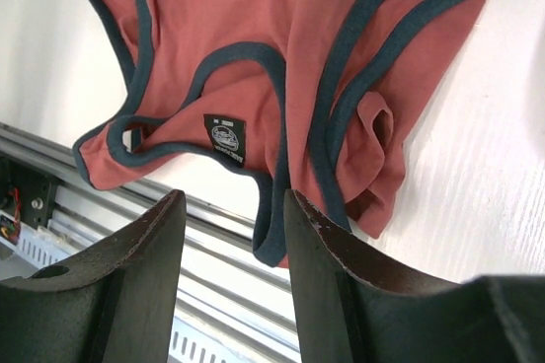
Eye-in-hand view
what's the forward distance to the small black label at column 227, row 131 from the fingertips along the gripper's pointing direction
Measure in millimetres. about 134 mm
